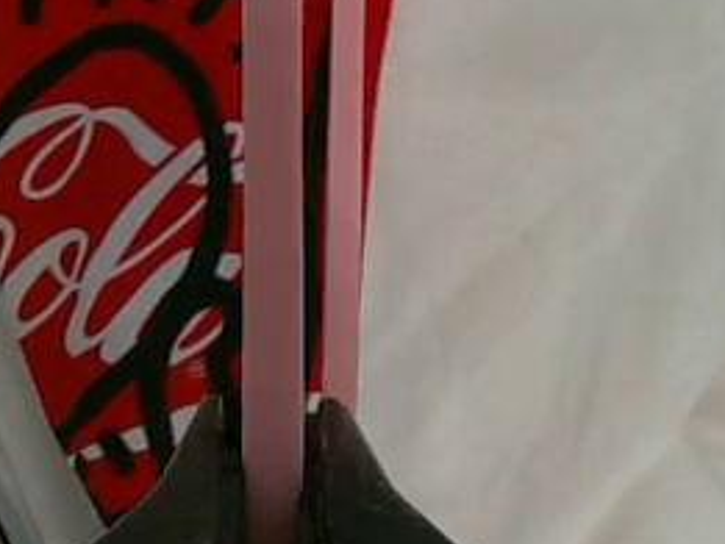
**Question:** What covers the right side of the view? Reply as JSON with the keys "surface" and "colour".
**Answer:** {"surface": "wrinkled cloth", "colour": "off-white"}

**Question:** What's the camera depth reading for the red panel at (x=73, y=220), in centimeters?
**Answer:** From the look of it, the red panel at (x=73, y=220) is 28.9 centimetres from the camera.

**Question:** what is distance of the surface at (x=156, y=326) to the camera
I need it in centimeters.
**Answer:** The estimated depth of the surface at (x=156, y=326) from the camera is 27.7 centimetres.

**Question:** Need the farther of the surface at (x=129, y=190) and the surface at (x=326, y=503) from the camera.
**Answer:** Of the surface at (x=129, y=190) and the surface at (x=326, y=503), the camera is farther from the surface at (x=129, y=190).

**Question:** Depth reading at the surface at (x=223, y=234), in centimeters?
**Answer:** The range from the camera to the surface at (x=223, y=234) is 27.4 centimetres.

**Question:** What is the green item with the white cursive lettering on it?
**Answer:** The item with white cursive lettering is red, not green, and it looks like a Coca-Cola printed item.

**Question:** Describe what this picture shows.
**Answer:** A close-up shows pinkish upright strips in front of a red item with white cursive lettering and thick black lines, beside pale wrinkled cloth, with dark gripper parts at the bottom.

